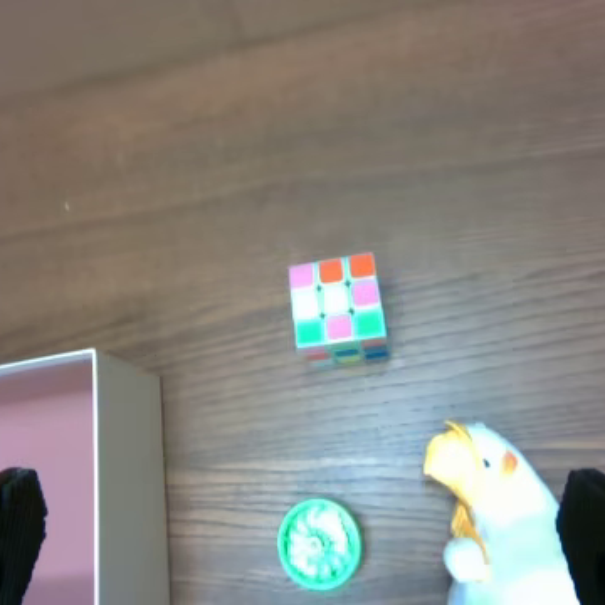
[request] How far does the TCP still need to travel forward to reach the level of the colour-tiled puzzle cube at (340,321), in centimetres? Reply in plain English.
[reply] Along where the gripper points, the separation between its tips and the colour-tiled puzzle cube at (340,321) is 22.9 centimetres.
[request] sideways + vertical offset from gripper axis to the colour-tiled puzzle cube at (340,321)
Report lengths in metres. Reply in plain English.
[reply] In the end effector's frame, pointing the fingers straight at the colour-tiled puzzle cube at (340,321) calls for a shift of 0.028 metres to the right and 0.080 metres down.
